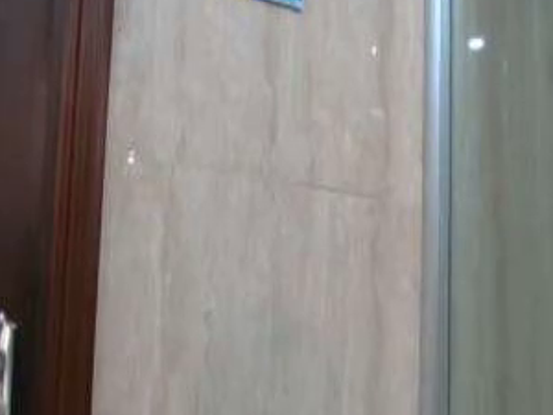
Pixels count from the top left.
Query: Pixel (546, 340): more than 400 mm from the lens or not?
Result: yes
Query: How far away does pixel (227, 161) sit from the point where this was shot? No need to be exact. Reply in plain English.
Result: It's roughly 893 mm from the lens.
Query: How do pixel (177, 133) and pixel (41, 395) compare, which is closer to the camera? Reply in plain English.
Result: Looks like pixel (41, 395).
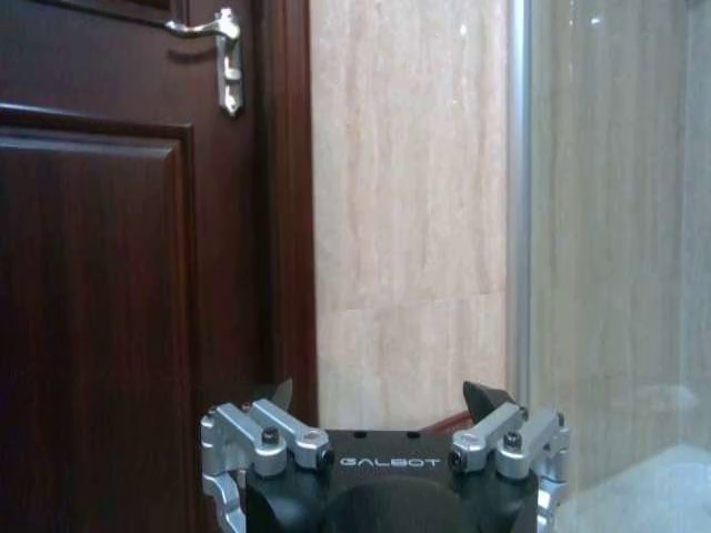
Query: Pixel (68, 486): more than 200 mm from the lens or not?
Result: yes
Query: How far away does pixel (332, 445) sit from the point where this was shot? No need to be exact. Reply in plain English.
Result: It's roughly 136 mm from the lens.
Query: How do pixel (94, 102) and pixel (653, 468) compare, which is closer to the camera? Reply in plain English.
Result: Looks like pixel (94, 102).
